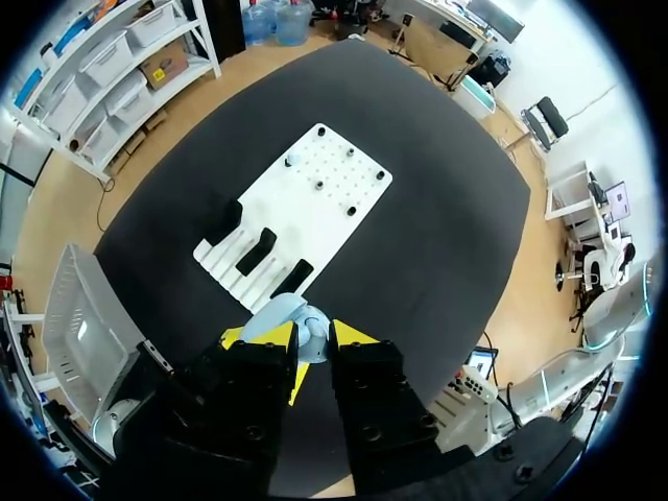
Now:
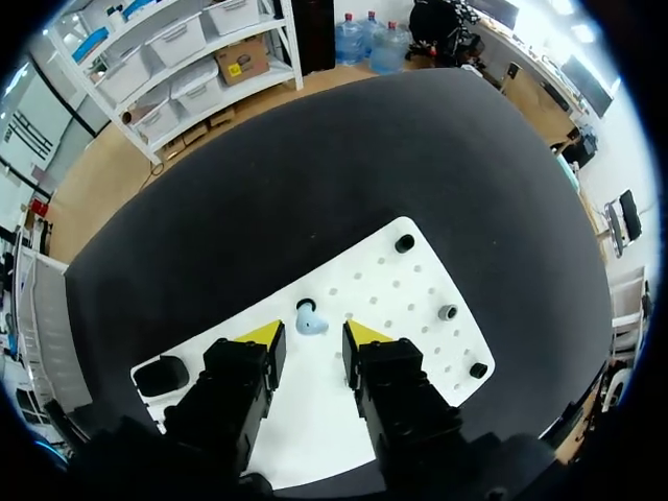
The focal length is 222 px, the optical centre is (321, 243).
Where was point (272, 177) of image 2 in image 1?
[254, 124]
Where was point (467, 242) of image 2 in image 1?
[353, 128]
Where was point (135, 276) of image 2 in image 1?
[182, 196]
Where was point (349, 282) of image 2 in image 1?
[302, 151]
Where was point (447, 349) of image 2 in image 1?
[357, 168]
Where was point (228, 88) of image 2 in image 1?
[155, 92]
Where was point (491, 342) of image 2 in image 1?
[384, 167]
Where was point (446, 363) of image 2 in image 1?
[360, 174]
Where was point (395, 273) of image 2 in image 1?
[321, 144]
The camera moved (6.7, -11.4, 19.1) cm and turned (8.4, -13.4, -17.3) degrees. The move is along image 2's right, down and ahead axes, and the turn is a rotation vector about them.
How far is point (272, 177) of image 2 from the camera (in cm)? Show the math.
In image 1: (254, 124)
Lens distortion: too large to triangulate
Depth ≈ 18.4 cm
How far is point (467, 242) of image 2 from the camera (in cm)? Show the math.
In image 1: (353, 128)
Lens distortion: too large to triangulate
Depth ≈ 15.7 cm
